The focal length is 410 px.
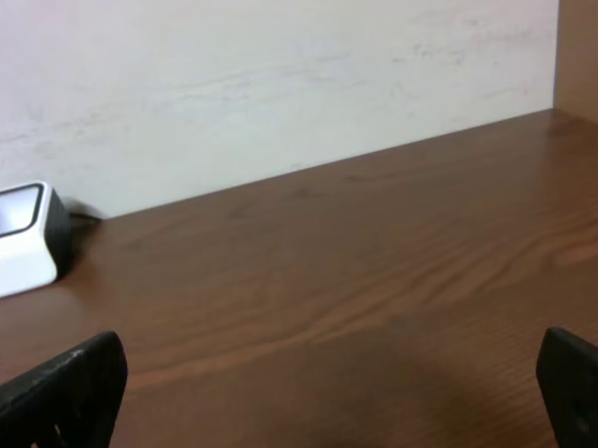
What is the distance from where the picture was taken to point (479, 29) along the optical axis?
0.54m

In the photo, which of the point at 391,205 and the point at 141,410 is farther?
the point at 391,205

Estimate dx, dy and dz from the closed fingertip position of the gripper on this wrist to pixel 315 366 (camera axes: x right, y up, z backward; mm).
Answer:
(6, -68, -194)

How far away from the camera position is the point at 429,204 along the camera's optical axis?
0.45 meters

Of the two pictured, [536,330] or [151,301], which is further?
[151,301]

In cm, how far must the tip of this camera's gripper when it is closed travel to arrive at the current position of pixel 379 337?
21.7

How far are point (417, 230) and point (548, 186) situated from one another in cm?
16.5

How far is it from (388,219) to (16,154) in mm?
465

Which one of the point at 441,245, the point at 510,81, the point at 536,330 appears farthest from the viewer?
the point at 510,81

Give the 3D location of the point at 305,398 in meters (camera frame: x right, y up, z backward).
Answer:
(0.005, -0.116, -0.267)

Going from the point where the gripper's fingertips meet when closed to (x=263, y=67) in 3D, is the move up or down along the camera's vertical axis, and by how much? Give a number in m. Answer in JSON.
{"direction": "up", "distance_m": 0.235}

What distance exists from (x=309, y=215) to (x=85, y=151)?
0.997ft

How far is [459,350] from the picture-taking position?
0.897ft

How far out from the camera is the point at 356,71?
0.54m

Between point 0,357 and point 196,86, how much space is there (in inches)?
13.89

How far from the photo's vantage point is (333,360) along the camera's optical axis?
11.41 inches

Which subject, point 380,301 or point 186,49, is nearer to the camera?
point 380,301

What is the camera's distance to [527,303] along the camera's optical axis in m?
0.29

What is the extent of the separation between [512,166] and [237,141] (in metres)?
0.36

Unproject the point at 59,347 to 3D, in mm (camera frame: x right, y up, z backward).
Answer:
(-209, -109, -367)

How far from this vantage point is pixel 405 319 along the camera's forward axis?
308 mm

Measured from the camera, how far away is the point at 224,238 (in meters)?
0.47

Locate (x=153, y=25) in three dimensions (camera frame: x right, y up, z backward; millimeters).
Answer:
(-169, 233, -482)

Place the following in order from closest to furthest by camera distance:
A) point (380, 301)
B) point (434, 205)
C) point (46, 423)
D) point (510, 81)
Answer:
point (46, 423) < point (380, 301) < point (434, 205) < point (510, 81)

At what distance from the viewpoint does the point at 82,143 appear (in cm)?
53.1

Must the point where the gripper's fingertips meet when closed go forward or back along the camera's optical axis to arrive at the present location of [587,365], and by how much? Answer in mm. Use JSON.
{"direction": "back", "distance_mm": 20}
